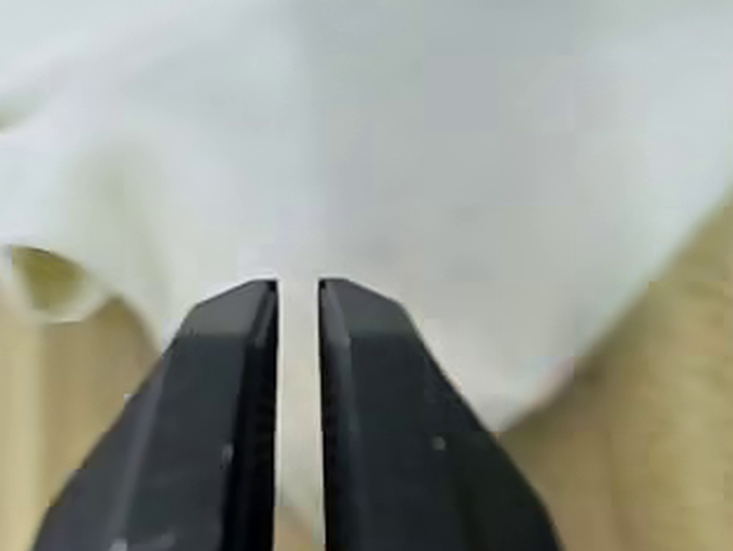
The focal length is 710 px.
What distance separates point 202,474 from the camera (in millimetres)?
60

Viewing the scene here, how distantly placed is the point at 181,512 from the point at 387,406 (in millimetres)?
21

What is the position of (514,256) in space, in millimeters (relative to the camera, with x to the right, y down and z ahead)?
(23, -3, 114)

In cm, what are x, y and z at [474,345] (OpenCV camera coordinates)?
(1.6, 1.1, 11.5)

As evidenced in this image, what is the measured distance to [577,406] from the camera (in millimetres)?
118

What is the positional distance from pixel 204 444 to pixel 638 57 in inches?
3.47

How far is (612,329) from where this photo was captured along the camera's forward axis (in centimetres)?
11.3

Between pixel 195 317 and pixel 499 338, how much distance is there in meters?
0.053

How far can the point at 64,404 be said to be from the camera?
17.5 centimetres

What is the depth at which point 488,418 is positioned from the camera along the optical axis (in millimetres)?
114

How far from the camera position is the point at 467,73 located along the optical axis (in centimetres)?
11.9

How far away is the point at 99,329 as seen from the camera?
169 mm

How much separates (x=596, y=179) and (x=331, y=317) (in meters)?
0.053

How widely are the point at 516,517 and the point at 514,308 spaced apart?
54mm

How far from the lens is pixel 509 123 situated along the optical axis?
0.384 ft

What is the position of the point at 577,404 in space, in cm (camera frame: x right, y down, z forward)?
(3.2, 2.0, 11.8)

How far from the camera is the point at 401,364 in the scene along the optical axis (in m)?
0.074
